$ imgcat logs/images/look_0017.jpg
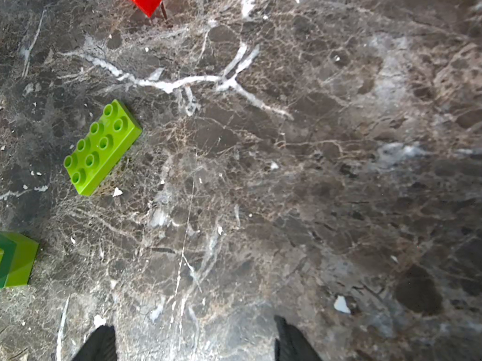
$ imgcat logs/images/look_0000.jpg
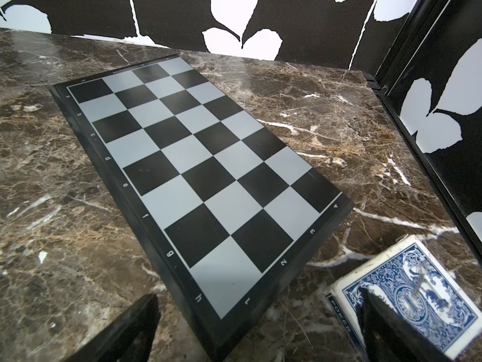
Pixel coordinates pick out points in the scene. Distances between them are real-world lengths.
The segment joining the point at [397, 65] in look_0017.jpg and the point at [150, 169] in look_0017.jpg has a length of 6 inches.
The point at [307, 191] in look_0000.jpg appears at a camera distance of 7 inches.
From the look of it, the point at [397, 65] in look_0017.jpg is 6 inches from the camera.
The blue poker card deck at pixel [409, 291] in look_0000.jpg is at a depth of 5 inches.
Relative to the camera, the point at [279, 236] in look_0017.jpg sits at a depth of 7 inches.
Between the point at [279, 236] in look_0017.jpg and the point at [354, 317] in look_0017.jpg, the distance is 2 inches.
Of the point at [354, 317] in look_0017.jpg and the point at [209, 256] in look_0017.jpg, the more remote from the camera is the point at [209, 256] in look_0017.jpg.
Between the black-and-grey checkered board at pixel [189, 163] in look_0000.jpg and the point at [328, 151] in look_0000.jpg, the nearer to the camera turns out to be the black-and-grey checkered board at pixel [189, 163] in look_0000.jpg.
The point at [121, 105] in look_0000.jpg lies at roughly 8 inches from the camera.
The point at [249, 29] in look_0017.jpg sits 8 inches from the camera.
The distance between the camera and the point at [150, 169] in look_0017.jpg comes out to 8 inches.
